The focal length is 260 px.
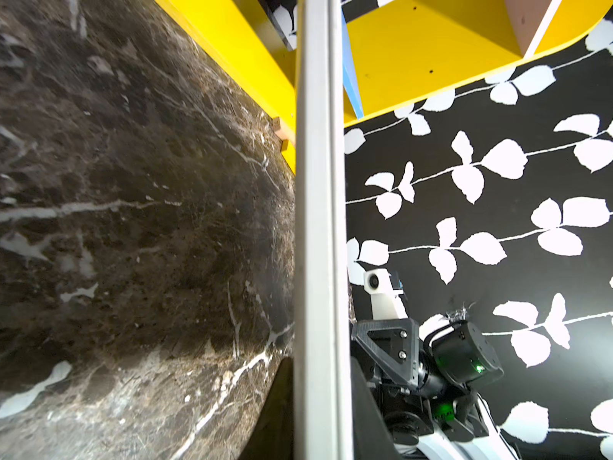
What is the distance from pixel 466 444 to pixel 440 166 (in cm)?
62.3

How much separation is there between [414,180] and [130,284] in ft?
2.48

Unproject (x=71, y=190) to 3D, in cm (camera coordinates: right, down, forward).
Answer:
(-13.9, -2.2, 16.0)

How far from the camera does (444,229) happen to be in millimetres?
717

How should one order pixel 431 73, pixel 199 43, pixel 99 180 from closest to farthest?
pixel 99 180 → pixel 199 43 → pixel 431 73

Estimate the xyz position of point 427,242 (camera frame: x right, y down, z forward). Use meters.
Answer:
(0.352, 0.033, 0.731)

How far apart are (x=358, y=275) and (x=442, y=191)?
13.42 inches

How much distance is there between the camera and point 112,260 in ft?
0.57

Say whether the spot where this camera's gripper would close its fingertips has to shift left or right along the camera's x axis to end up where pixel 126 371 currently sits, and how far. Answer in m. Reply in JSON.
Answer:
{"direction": "left", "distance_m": 0.118}

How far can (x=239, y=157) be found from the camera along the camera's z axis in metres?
0.33

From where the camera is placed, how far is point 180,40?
269mm

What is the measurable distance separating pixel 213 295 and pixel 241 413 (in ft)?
0.35

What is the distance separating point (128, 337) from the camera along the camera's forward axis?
0.17 m

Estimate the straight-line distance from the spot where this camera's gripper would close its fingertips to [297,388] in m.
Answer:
0.04

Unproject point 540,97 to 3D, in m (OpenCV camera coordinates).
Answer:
(0.634, -0.336, 0.656)

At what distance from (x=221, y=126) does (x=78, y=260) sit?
0.663 ft

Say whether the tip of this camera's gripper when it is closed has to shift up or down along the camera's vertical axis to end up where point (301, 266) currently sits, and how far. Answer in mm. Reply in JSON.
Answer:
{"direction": "up", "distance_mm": 40}

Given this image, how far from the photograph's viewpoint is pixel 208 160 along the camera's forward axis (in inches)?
10.85

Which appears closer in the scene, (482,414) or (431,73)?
(482,414)

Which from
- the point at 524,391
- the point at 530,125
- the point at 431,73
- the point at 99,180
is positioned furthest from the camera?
the point at 530,125

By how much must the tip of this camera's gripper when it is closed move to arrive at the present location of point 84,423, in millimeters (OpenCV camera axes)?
(-124, 49, 51)

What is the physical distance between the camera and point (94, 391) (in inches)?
6.05

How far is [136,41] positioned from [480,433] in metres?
0.56

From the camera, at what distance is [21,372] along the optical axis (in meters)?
0.13

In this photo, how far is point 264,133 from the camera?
0.41 metres

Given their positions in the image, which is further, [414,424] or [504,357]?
[504,357]

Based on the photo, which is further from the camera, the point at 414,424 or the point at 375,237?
the point at 375,237
